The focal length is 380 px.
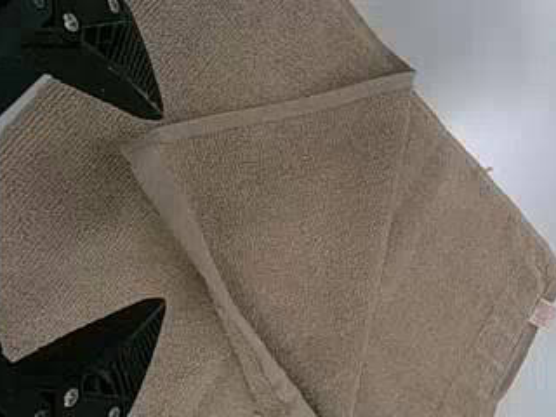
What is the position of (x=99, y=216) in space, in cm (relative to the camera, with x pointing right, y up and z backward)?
(-9.8, -0.4, -21.8)

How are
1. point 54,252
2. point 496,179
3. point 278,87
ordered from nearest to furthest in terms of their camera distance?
point 54,252, point 278,87, point 496,179

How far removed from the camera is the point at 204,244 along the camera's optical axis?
0.752 feet

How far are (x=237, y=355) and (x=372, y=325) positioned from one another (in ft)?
0.345

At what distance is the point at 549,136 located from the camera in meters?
0.341

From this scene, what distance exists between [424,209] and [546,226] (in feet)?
0.541

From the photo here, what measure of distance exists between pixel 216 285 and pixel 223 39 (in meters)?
0.151

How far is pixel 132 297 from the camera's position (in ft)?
0.748

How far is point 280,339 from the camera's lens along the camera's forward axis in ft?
0.845

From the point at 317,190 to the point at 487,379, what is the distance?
0.821 feet

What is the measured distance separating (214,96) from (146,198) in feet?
0.243

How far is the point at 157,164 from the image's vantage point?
22.1 cm

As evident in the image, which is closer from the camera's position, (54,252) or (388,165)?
(54,252)

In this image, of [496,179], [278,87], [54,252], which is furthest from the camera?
[496,179]

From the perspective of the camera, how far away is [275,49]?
248 mm

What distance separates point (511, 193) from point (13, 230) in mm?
374

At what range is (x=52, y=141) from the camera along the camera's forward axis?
207 millimetres

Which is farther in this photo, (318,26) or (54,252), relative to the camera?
(318,26)

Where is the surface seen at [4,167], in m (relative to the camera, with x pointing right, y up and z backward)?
(-0.137, 0.021, -0.201)

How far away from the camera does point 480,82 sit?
30.3 cm

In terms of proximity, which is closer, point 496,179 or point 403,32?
point 403,32

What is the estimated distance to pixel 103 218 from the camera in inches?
8.59

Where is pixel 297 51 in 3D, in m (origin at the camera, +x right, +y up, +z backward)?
(0.014, 0.106, -0.253)
